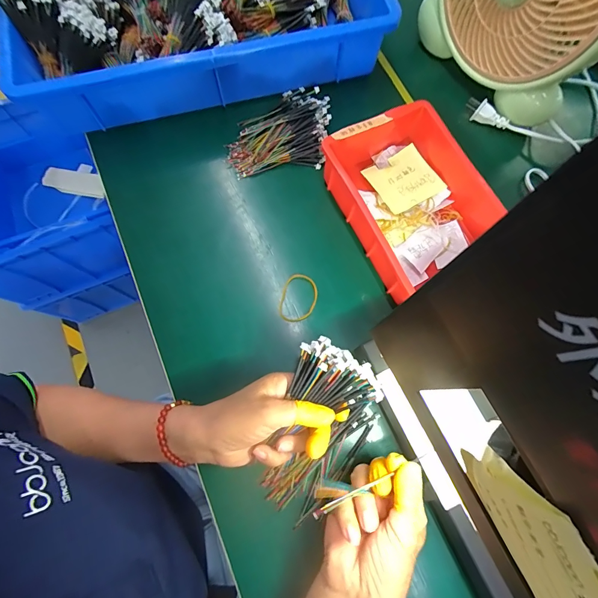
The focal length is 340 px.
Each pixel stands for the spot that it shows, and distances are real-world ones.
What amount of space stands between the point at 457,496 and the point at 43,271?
91.9 centimetres

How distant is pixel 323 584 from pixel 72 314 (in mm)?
1099

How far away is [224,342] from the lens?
1.174 ft

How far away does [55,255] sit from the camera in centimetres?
75.1

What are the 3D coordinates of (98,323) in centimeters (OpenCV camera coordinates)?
(-67.6, 8.2, 113.9)

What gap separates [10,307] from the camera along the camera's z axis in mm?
1684

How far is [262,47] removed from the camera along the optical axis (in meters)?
0.381

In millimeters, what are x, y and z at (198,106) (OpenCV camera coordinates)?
(-130, -248, 437)

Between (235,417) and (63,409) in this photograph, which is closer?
(235,417)

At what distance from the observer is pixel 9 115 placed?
77.7 cm

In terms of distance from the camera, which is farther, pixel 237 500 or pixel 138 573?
pixel 237 500

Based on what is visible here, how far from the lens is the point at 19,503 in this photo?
0.214 m

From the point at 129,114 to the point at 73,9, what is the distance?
0.393 ft

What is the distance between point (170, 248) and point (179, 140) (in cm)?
15.0

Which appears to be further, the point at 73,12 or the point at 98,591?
the point at 73,12

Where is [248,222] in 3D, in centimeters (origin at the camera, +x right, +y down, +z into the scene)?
(-6.0, -9.1, 40.2)

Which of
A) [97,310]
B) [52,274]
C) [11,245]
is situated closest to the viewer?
[11,245]

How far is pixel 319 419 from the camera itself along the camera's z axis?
272 millimetres

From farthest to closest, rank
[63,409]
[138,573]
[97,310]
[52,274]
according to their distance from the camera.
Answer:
[97,310]
[52,274]
[63,409]
[138,573]

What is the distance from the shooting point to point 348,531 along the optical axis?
0.248 m

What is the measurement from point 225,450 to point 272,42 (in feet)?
1.394

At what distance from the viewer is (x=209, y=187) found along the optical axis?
41.3 centimetres

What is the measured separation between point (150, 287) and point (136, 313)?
0.885 metres
